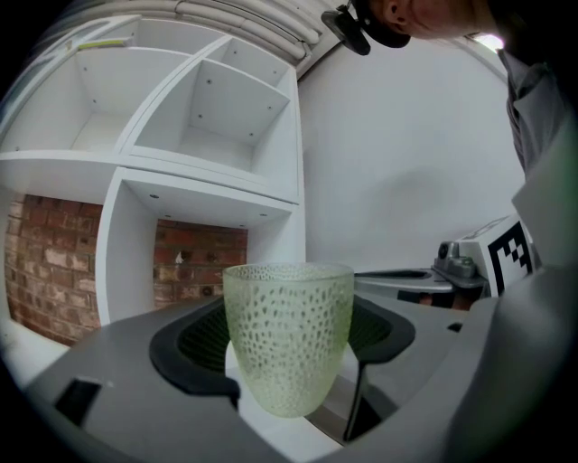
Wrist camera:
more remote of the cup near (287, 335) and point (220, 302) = Point (220, 302)
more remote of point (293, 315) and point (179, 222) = Point (179, 222)
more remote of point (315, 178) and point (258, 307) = Point (315, 178)
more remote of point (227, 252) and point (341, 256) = Point (341, 256)
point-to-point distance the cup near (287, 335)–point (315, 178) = 28.1 inches
